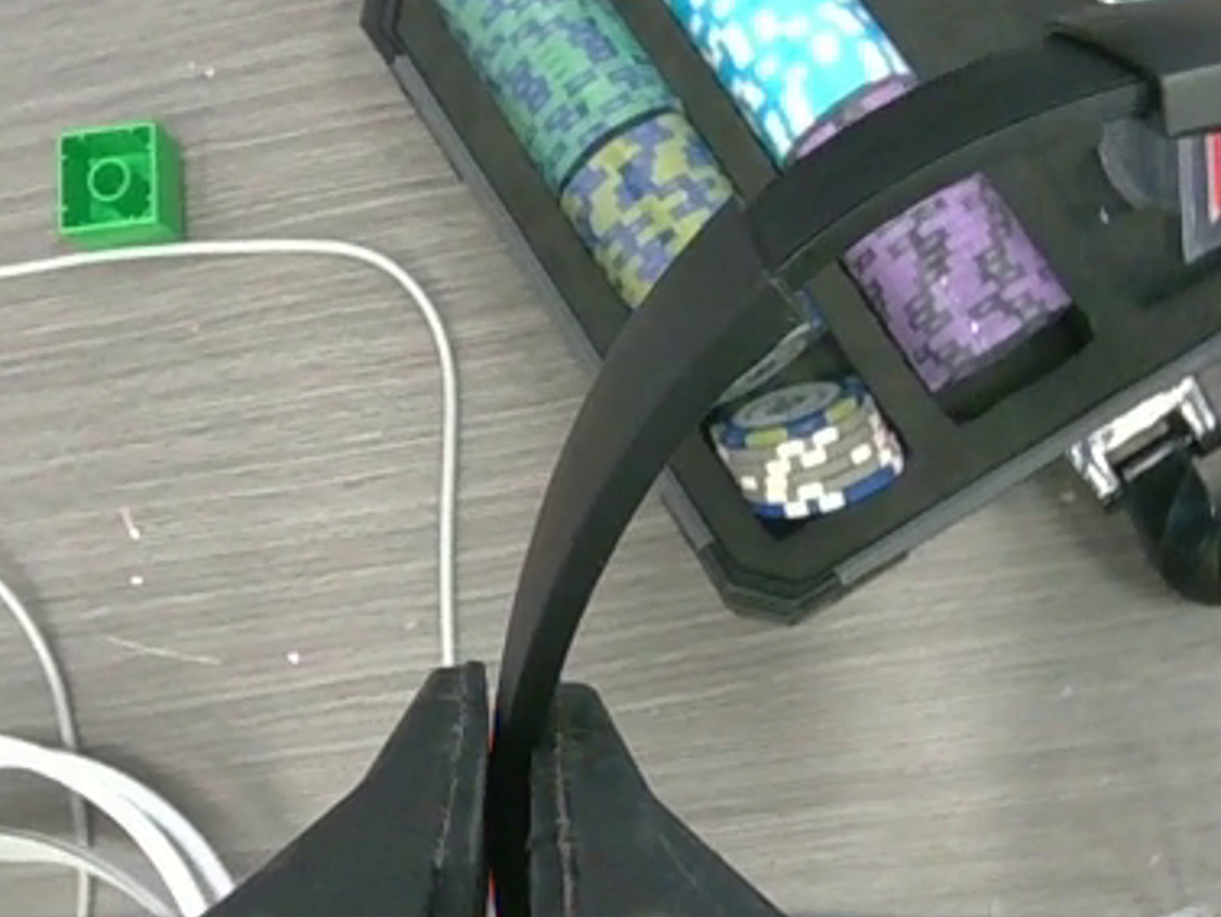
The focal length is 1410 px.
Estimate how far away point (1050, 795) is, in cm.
37.6
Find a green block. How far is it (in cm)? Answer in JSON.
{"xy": [121, 160], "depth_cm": 41.8}
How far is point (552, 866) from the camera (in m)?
0.096
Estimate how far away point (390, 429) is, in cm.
41.9
